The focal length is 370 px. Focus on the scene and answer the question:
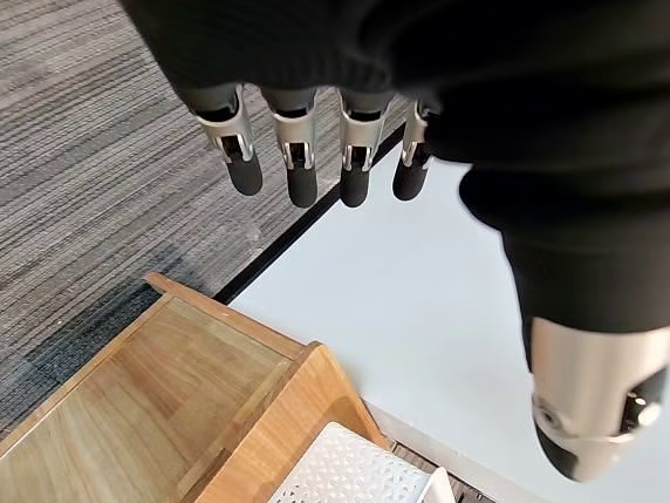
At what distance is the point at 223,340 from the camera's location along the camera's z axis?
47.0 cm

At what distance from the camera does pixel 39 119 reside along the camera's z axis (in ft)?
1.925

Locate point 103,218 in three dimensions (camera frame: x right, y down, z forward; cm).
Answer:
(-38.9, -5.3, 65.1)

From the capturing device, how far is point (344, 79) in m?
0.068

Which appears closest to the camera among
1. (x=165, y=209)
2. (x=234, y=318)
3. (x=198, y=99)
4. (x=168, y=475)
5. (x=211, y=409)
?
(x=198, y=99)

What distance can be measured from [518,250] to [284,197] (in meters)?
0.869

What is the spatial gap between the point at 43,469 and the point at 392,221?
0.676 m

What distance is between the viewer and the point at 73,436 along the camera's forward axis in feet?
1.499

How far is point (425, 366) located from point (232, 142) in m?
0.418

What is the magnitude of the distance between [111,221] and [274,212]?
336 mm

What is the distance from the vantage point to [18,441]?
1.633ft

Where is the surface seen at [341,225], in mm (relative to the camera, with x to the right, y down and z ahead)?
(16, -59, 859)

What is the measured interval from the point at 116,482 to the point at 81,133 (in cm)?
52.2

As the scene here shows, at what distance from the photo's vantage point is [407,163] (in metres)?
0.164

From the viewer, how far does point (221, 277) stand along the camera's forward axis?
813 mm

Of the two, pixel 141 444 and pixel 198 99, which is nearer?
pixel 198 99

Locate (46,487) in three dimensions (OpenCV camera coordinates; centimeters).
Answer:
(-32.6, 26.7, 41.1)

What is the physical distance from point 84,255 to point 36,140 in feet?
0.593

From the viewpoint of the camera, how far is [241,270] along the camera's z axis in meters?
0.845

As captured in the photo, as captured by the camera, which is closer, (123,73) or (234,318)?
(234,318)

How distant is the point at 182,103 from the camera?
722 mm

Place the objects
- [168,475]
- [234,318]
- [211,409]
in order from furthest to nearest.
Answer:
1. [234,318]
2. [211,409]
3. [168,475]

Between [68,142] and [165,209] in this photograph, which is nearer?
[68,142]
